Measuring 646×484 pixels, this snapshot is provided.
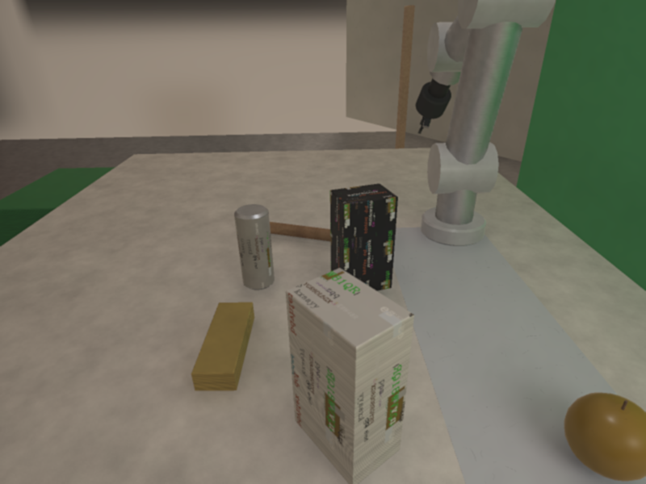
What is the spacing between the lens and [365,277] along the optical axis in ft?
2.106

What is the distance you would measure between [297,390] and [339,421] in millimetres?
69

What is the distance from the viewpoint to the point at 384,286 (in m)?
0.664

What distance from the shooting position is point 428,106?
97.8 cm

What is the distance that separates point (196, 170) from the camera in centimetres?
125.1

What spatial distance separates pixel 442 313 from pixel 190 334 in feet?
1.207

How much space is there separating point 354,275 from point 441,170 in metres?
0.265

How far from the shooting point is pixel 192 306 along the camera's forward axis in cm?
63.5

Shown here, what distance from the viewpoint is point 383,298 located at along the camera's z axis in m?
0.354

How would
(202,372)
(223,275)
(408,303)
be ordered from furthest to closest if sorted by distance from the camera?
(223,275) > (408,303) > (202,372)

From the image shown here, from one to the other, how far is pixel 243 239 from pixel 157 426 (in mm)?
281

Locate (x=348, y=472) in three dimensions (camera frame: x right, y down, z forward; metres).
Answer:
(0.023, 0.213, 0.376)

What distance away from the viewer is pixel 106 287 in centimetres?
68.8

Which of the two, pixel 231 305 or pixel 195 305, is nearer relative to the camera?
pixel 231 305

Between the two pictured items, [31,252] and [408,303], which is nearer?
[408,303]

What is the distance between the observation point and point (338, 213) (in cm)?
60.3

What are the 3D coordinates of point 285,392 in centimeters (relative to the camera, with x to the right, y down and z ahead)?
(-4.4, 17.8, 48.2)
